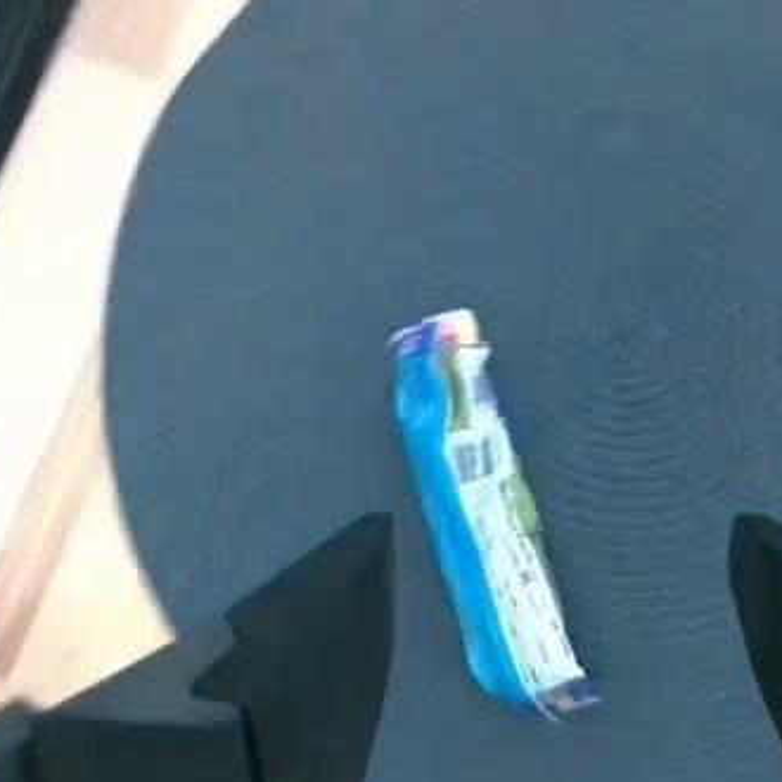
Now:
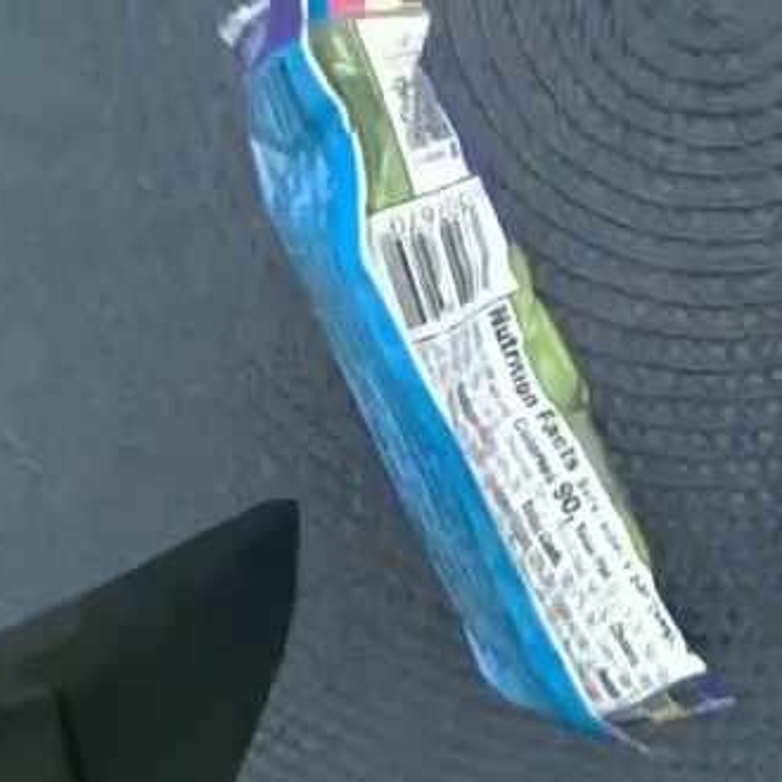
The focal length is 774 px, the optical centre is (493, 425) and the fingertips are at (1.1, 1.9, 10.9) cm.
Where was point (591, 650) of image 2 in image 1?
[527, 655]
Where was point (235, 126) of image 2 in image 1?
[388, 380]
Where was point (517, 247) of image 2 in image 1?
[517, 452]
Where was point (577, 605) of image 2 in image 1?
[522, 629]
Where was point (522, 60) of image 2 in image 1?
[530, 368]
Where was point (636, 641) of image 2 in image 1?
[549, 651]
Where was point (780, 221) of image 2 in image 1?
[647, 456]
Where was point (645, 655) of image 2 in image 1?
[553, 660]
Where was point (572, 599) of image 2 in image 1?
[520, 627]
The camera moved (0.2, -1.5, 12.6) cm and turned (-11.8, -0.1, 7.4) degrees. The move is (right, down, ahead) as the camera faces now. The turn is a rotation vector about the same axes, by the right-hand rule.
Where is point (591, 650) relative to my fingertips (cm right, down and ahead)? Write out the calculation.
Same point in image 1: (527, 655)
Lens distortion: small
With the camera's turn undone = (527, 655) rotated by (11.8, 0.1, -7.4) degrees = (545, 484)
Shift in y = 484 - 650 = -166 px
Pixels from centre = 484 - 425 = 59 px
Depth = (focal length × move down - pixels from centre × move ahead) / shift = (774 × (-1.5) - 59 × 12.6) / (-166) = (-1161 - 743.4) / (-166) = -1904.4 / (-166) = 11.5 cm
Right of the camera = (x - centre x) × depth / focal length = (591 - 493) × 11.5 / 774 = 1.5 cm
Down from the camera = (y - centre y) × depth / focal length = (650 - 425) × 11.5 / 774 = 3.3 cm
Offset = (right, down, depth) - fingertips = (1.5, 3.3, 11.5) - (1.1, 1.9, 10.9) = (0.4, 1.4, 0.6) cm
Between the fingers? maybe
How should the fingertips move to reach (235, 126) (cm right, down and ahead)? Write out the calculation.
Same point in image 1: (388, 380)
Lens distortion: small
With the camera's turn undone = (388, 380) rotated by (11.8, 0.1, -7.4) degrees = (370, 231)
Shift in x = 370 - 235 = 135 px
Pixels from centre = 370 - 493 = -123 px
Depth = (focal length × move right - pixels from centre × move ahead) / shift = (774 × 0.2 - (-123) × 12.6) / 135 = (154.8 - (-1549.8)) / 135 = 1704.6 / 135 = 12.6 cm
Right of the camera = (x - centre x) × depth / focal length = (235 - 493) × 12.6 / 774 = -4.2 cm
Down from the camera = (y - centre y) × depth / focal length = (126 - 425) × 12.6 / 774 = -4.9 cm
Offset = (right, down, depth) - fingertips = (-4.2, -4.9, 12.6) - (1.1, 1.9, 10.9) = (-5.3, -6.8, 1.7) cm
Between the fingers? no
